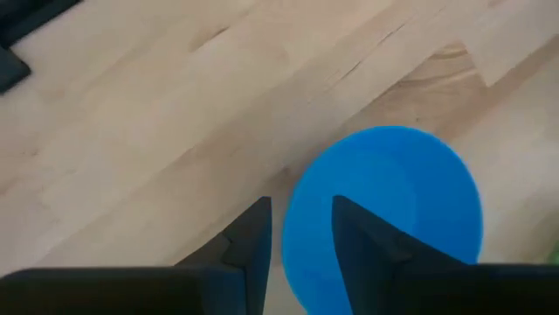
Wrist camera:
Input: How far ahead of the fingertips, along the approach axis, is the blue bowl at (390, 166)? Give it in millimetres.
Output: 61 mm.
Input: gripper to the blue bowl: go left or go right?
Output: Right.
